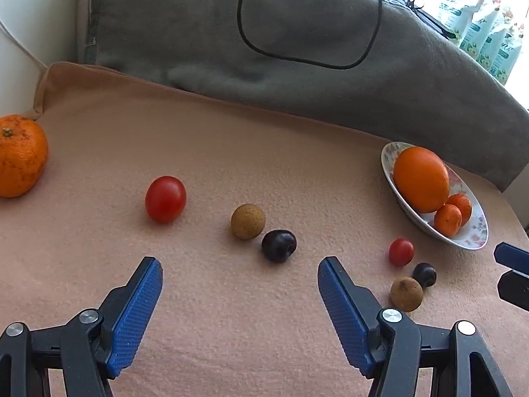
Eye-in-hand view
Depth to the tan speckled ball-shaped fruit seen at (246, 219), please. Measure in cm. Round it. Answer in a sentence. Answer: The tan speckled ball-shaped fruit seen at (246, 219) sits 19 cm from the camera.
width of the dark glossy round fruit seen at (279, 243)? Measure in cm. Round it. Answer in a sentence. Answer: The dark glossy round fruit seen at (279, 243) measures 2 cm across.
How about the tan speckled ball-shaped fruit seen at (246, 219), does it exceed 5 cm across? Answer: No
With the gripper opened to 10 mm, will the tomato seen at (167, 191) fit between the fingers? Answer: No
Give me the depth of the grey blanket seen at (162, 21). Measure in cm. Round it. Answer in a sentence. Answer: The distance from the camera to the grey blanket seen at (162, 21) is 27 cm.
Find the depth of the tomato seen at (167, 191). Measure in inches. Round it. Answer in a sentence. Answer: The distance between the lens and the tomato seen at (167, 191) is 7 in.
